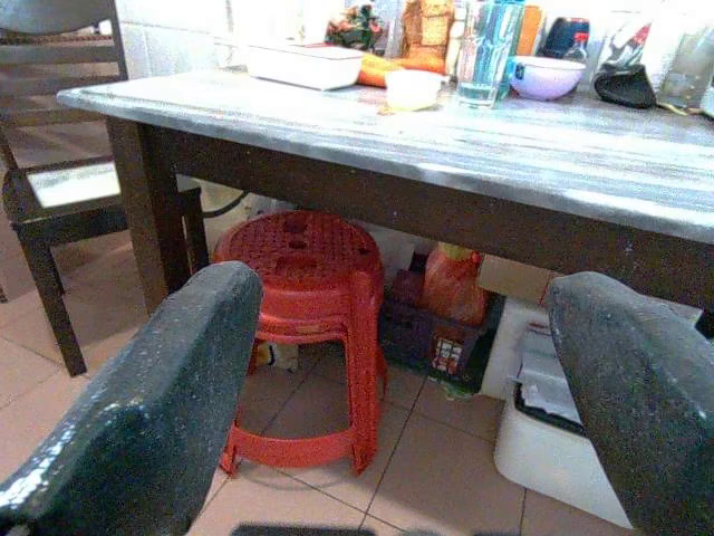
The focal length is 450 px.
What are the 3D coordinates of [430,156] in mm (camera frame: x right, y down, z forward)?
(75, -107, 470)

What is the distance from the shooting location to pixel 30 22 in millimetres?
1092

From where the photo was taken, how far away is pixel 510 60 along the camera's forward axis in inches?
29.35

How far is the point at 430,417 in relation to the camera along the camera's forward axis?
3.516 feet

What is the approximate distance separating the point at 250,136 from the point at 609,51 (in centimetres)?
75.4

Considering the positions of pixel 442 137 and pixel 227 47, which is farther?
pixel 227 47

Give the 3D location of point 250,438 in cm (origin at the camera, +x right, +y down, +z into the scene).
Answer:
(-19.8, 32.9, 83.8)

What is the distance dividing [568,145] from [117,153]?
24.80 inches

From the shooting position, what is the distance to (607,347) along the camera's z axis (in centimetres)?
7.9

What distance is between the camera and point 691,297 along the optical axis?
42.7 centimetres

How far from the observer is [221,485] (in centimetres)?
90.6

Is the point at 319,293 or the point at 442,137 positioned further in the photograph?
the point at 319,293

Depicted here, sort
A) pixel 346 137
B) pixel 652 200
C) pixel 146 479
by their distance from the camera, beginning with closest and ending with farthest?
1. pixel 146 479
2. pixel 652 200
3. pixel 346 137

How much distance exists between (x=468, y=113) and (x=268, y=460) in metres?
0.704

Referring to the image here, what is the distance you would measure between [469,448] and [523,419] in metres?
0.220

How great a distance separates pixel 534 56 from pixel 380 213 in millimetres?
636

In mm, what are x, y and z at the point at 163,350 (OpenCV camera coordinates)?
(-28, 13, 65)

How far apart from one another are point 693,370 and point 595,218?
0.379m

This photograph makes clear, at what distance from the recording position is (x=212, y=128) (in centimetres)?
54.1

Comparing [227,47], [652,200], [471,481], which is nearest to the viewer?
[652,200]

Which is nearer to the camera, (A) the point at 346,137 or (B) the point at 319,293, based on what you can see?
(A) the point at 346,137

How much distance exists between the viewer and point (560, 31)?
0.886 m

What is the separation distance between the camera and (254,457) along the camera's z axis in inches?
33.85
